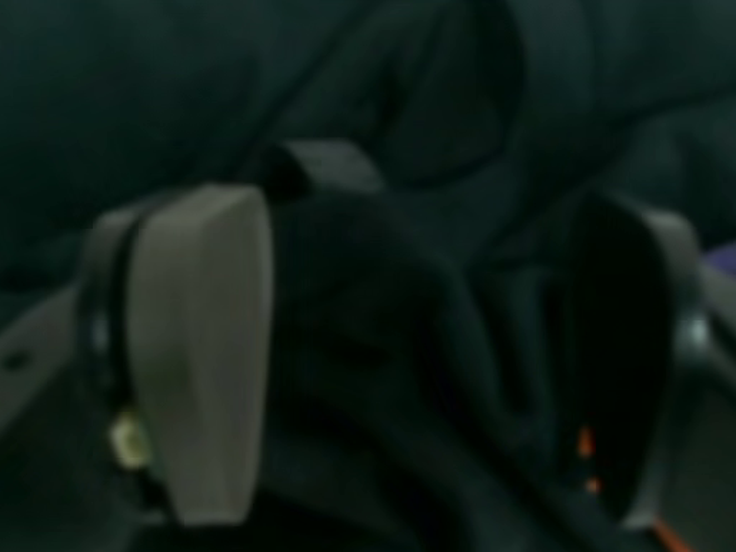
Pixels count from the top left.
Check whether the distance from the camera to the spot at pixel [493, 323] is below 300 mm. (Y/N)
Y
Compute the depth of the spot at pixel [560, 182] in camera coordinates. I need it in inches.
7.0 in
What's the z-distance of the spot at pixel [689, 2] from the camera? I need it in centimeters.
18.3 cm
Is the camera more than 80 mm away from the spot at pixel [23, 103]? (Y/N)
Y
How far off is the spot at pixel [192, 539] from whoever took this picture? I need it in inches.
6.0 in
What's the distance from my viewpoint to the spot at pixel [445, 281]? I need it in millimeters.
148 mm
